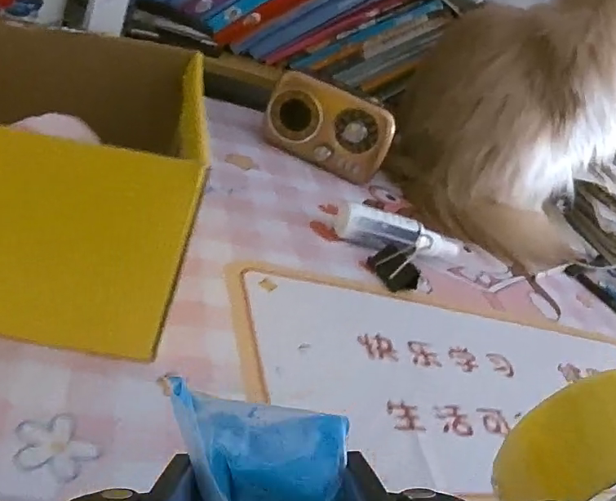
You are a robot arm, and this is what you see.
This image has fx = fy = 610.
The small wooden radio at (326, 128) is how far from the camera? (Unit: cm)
About 62.7 cm

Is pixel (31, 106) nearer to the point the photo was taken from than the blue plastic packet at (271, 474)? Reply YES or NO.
NO

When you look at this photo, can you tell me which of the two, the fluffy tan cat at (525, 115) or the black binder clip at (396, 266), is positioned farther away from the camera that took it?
The fluffy tan cat

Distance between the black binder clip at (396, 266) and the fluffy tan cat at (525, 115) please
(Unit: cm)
About 27.7 cm

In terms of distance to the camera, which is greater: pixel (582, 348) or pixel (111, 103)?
Pixel (582, 348)

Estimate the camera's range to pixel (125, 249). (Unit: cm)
About 27.3 cm

